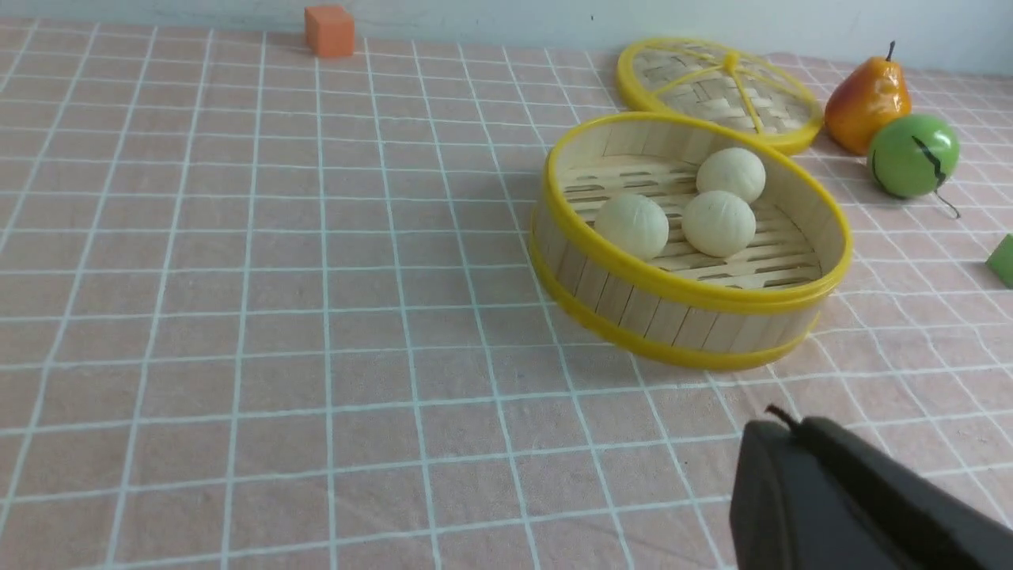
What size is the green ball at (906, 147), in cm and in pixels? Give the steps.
Physical size ≈ 7.3 cm
Edges: (885, 126), (942, 184)
Size in pixels = √((942 - 885)² + (184 - 126)²) = 81 px
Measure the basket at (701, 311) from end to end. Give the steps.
Physical size ≈ 19.2 cm
Edges: (544, 189), (827, 294)
Size in pixels = √((827 - 544)² + (294 - 189)²) = 302 px
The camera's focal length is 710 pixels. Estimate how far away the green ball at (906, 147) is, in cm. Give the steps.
Depth = focal length · physical size / size in pixels = 710 · 7.3 / 81 = 64.0 cm
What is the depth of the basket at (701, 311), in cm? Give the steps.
Depth = focal length · physical size / size in pixels = 710 · 19.2 / 302 = 45.1 cm
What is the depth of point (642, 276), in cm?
42.8
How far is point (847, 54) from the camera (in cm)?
87.8
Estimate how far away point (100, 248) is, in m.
0.45
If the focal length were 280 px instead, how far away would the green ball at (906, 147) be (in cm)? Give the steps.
Depth = focal length · physical size / size in pixels = 280 · 7.3 / 81 = 25.2 cm
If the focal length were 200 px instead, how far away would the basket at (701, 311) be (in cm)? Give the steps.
Depth = focal length · physical size / size in pixels = 200 · 19.2 / 302 = 12.7 cm
